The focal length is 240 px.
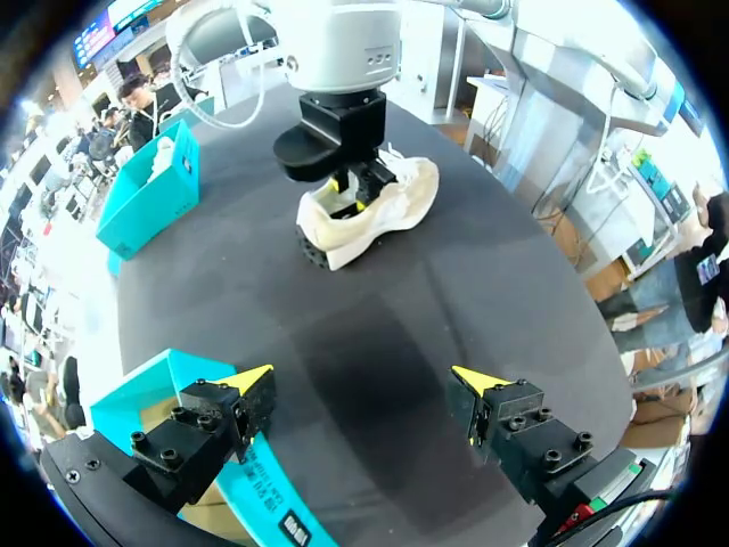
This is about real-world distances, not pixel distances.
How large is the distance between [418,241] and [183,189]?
0.533 m

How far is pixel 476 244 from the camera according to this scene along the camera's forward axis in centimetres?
39.1

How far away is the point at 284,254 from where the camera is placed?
399 millimetres

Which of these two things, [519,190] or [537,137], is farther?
[519,190]

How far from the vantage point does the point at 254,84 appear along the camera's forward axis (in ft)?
7.663

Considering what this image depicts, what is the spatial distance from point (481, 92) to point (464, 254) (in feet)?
3.791

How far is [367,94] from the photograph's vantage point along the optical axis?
0.539 ft

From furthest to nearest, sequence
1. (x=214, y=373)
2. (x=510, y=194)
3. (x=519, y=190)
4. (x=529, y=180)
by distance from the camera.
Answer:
(x=519, y=190), (x=529, y=180), (x=510, y=194), (x=214, y=373)

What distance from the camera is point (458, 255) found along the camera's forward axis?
1.260ft

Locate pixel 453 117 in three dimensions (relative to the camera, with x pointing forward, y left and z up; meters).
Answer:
(1.759, -0.849, 1.498)

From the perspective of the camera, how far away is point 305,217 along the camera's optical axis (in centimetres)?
32.1

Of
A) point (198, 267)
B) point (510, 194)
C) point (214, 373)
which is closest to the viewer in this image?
point (214, 373)

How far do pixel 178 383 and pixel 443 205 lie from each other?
497 mm

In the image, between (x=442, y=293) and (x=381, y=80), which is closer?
(x=381, y=80)

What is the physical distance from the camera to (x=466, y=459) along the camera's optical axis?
0.821ft

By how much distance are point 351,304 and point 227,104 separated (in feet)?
13.111

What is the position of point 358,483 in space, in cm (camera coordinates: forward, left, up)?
(24.6, 0.6, -28.4)

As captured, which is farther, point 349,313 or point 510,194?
point 510,194

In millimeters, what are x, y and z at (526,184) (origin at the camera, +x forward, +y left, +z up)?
(647, -570, 330)

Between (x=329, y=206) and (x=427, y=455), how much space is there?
1.307 feet

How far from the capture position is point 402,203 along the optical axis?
36.9cm

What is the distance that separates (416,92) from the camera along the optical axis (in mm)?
2060

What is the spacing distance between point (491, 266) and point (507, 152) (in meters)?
0.585
